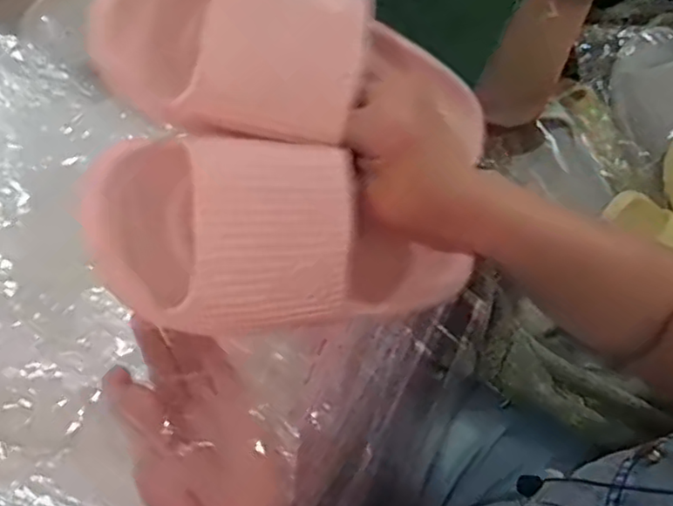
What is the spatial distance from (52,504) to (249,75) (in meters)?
0.31

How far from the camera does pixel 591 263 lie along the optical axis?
17.13 inches

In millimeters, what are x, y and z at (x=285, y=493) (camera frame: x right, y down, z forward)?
(-28, 134, 359)

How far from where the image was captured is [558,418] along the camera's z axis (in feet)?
1.97

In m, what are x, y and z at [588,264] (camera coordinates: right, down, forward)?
(0.170, 0.008, 0.434)

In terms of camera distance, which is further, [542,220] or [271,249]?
[542,220]

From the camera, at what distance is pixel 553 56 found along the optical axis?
0.67 m

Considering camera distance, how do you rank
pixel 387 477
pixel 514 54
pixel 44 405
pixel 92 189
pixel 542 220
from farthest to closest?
1. pixel 514 54
2. pixel 387 477
3. pixel 44 405
4. pixel 542 220
5. pixel 92 189

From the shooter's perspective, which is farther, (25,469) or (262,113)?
(25,469)

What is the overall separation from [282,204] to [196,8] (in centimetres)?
11.6

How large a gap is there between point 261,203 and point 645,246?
0.27 meters

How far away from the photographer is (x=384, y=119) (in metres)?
0.35

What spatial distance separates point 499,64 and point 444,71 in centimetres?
23.0

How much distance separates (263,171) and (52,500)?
274 mm

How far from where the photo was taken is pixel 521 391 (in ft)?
1.99

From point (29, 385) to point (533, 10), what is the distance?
58.7cm

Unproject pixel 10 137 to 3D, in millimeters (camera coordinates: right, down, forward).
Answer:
(-267, -95, 529)

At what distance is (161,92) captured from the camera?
0.34 m

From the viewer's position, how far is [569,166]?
25.96 inches

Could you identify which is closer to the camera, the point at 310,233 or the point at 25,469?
the point at 310,233

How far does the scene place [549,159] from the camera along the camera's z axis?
2.150ft

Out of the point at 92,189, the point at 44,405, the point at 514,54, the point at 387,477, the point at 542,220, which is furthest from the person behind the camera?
the point at 514,54

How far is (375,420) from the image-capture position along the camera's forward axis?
1.688 ft
